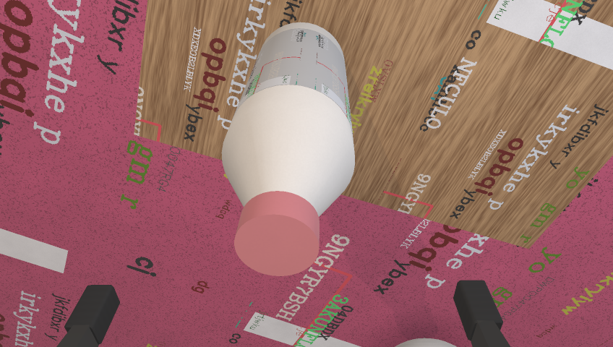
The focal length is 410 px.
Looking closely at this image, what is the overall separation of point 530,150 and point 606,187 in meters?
0.08

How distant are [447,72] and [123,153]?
261 mm

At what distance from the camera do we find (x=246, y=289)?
432 mm

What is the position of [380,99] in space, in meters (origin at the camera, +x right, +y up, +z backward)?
(0.055, 0.055, -0.306)

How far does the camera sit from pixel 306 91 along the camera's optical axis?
0.607 ft

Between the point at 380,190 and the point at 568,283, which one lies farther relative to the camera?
the point at 568,283

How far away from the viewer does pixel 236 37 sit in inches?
11.19

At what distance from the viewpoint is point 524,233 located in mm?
374

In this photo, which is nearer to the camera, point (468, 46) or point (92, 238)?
point (468, 46)

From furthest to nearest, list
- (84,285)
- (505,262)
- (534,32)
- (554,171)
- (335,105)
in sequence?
(84,285), (505,262), (554,171), (534,32), (335,105)

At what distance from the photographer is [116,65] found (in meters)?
0.30

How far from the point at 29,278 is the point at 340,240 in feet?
1.09

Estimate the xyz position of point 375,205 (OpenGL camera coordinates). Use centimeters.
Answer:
(6.0, -2.8, -36.3)

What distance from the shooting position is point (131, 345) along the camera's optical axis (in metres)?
0.50

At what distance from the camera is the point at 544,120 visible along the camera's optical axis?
12.21 inches

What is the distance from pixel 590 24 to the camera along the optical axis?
270 millimetres

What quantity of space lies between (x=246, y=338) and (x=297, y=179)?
0.38 metres
